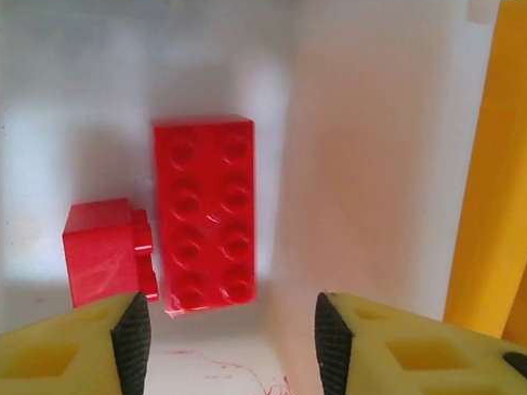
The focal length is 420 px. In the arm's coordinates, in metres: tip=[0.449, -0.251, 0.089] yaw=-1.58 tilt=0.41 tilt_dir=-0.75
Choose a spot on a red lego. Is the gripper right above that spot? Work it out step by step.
Red lego: at (205, 157)
Where the gripper would land: (193, 248)
Offset right in the image ~ 0.004 m
Offset up in the image ~ 0.029 m
Image right, in the arm's axes = (cos(yaw), sin(yaw)) = (cos(-1.58), sin(-1.58)) = (-0.009, -1.000)
Image up, in the arm's axes = (-sin(yaw), cos(yaw)) = (1.000, -0.009)
Move = offset right * image right + offset up * image up = 0.004 * (-0.009, -1.000) + 0.029 * (1.000, -0.009) = (0.029, -0.004) m
Goal = tip + move = (0.449, -0.251) + (0.029, -0.004) = (0.478, -0.255) m
Distance to move = sqrt(0.029**2 + (-0.004)**2) = 0.029 m
Lined up (within 0.02 m)? 0.029 >= 0.02, so no
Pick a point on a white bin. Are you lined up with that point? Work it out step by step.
White bin: at (43, 25)
Where the gripper would land: (193, 248)
Offset right in the image ~ -0.043 m
Offset up in the image ~ 0.071 m
Image right, in the arm's axes = (cos(yaw), sin(yaw)) = (cos(-1.58), sin(-1.58)) = (-0.009, -1.000)
Image up, in the arm's axes = (-sin(yaw), cos(yaw)) = (1.000, -0.009)
Move = offset right * image right + offset up * image up = -0.043 * (-0.009, -1.000) + 0.071 * (1.000, -0.009) = (0.071, 0.042) m
Goal = tip + move = (0.449, -0.251) + (0.071, 0.042) = (0.520, -0.209) m
Distance to move = sqrt(0.071**2 + 0.042**2) = 0.082 m
Lined up (within 0.02 m)? 0.082 >= 0.02, so no
